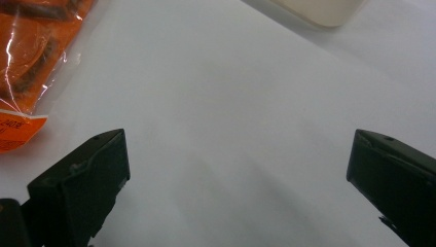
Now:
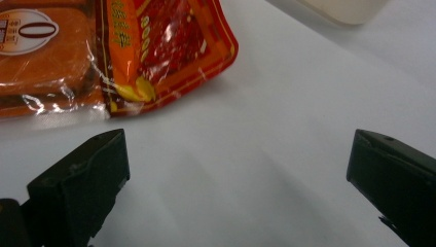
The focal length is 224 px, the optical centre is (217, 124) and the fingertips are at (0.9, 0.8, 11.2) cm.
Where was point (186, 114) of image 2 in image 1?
[175, 110]
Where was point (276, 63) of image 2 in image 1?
[257, 62]
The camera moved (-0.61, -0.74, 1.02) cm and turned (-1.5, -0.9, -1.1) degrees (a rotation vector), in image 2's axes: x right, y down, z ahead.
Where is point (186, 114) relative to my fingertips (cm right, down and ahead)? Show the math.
In image 1: (175, 110)
Lens distortion: small
With the camera's turn undone = (175, 110) rotated by (1.5, 0.9, 1.1) degrees = (179, 103)
Disparity in y = 103 − 114 = -11 px
Pixels from centre = 103 − 124 = -21 px
Depth = (focal length × move down − pixels from centre × move ahead) ÷ disparity = (224 × (-0.74) − (-21) × 1.02) ÷ (-11) = (-165.76 − (-21.42)) ÷ (-11) = -144.34 ÷ (-11) = 13.1 cm
Right of the camera = (x − centre x) × depth ÷ focal length = (186 − 217) × 13.1 ÷ 224 = -1.8 cm
Down from the camera = (y − centre y) × depth ÷ focal length = (114 − 124) × 13.1 ÷ 224 = -0.6 cm
Offset = (right, down, depth) − fingertips = (-1.8, -0.6, 13.1) − (0.9, 0.8, 11.2) = (-2.7, -1.4, 1.9) cm
Between the fingers? no
